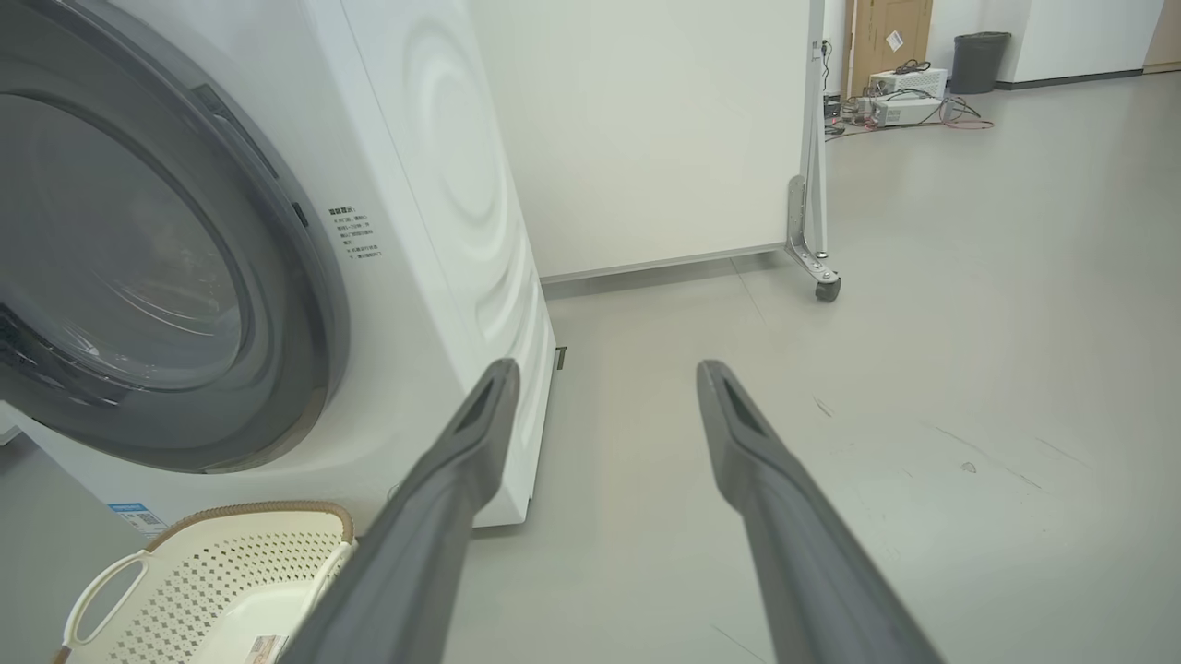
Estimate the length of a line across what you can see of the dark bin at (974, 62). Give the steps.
Physical size ≈ 24.6 cm
Opposite edges: (953, 60), (1000, 65)
Size in the image = √((1000 − 953)² + (65 − 60)²) = 47 px
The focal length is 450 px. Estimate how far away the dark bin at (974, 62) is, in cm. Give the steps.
Distance from the camera = focal length × physical size / size in the image = 450 × 24.6 / 47 = 235.5 cm
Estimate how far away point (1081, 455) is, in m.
0.590
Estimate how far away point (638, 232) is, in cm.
109.5
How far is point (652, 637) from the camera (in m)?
0.517
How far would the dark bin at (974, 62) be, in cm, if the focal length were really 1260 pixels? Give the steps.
Distance from the camera = focal length × physical size / size in the image = 1260 × 24.6 / 47 = 659.5 cm
